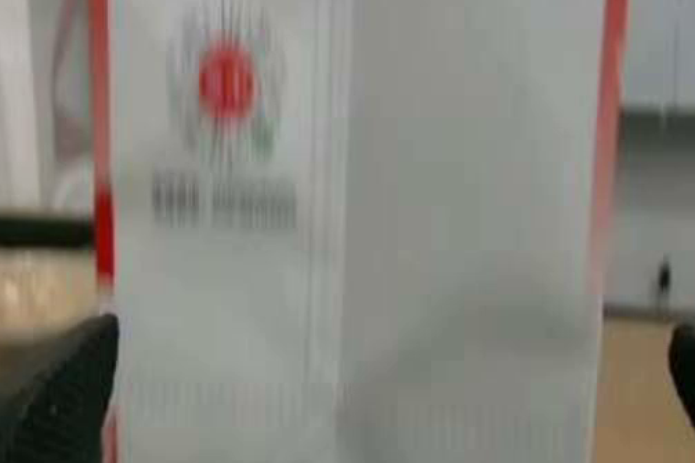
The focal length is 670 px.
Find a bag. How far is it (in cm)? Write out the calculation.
Pixel: (358, 290)
Edges: (115, 272), (598, 272)
Apparent size = 598 - 115 = 483 px
Physical size ≈ 17.8 cm
Depth = focal length × physical size / apparent size = 670 × 17.8 / 483 = 24.7 cm
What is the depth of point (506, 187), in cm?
23.2
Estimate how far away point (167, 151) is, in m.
0.251
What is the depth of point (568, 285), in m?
0.234
